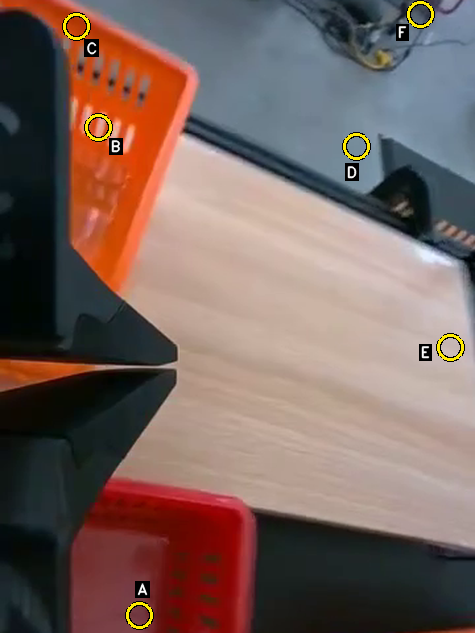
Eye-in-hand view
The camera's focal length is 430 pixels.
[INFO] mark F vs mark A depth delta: 264 centimetres
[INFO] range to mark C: 18 centimetres
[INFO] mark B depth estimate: 20 centimetres
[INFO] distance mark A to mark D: 216 centimetres
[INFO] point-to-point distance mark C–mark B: 4 centimetres
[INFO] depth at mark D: 203 centimetres
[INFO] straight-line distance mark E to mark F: 340 centimetres
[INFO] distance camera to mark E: 28 centimetres
